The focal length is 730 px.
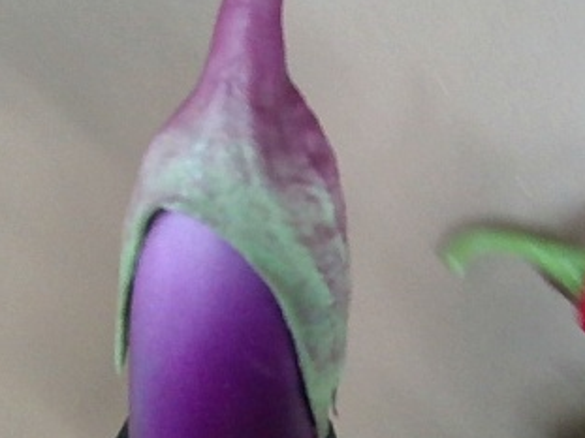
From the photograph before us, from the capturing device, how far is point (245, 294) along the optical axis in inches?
4.18

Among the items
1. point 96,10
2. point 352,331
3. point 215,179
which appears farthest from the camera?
point 352,331

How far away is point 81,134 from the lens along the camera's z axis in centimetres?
28.3

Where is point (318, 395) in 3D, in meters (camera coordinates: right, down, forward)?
(0.004, 0.028, 0.118)

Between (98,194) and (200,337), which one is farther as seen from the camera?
(98,194)

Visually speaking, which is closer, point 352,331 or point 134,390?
point 134,390

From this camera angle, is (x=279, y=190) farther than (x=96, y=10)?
No

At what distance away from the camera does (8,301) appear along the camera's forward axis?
31.5cm

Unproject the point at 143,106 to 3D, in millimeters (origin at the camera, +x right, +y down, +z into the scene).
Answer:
(-56, -43, 275)

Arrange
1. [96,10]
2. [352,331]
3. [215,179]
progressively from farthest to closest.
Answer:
[352,331] → [96,10] → [215,179]

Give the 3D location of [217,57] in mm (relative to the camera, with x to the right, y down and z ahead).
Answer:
(-12, -25, 113)

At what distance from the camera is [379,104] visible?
0.846 feet

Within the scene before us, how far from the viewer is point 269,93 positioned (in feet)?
0.358

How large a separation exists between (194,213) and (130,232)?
1.5cm

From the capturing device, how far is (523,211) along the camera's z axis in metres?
0.260

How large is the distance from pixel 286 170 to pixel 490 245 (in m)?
0.172

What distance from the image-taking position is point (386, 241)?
27.3 cm

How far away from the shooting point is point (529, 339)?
274 mm

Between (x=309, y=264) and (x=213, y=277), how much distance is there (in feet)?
0.047

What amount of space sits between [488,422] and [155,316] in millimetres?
213

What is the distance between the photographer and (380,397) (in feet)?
0.963

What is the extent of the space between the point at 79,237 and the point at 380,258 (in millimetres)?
123

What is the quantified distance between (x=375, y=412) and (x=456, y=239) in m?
0.081
